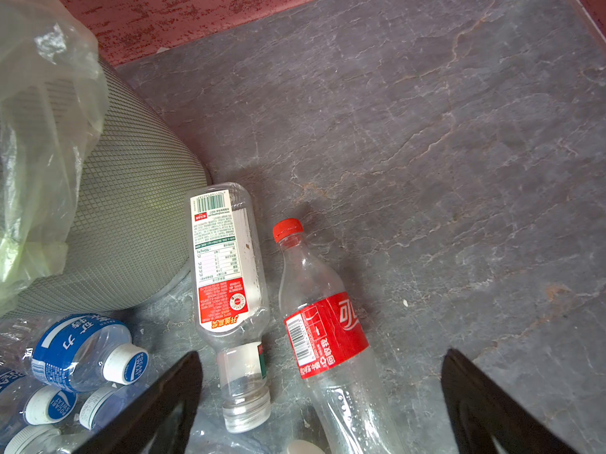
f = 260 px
In this frame rotated by 180 degrees, is the white-labelled bottle at <230, 287> to the right or left of the white-and-red labelled bottle at <334, 353>? Answer: Right.
Would a leftward swipe starting at the white-labelled bottle at <230, 287>, as seen by the camera, head toward the white-and-red labelled bottle at <334, 353>? Answer: No.
If someone slid the blue-capped bottle at <78, 352> farther out on the gripper's same side, would it move right or left as seen by the camera? Answer: Left.
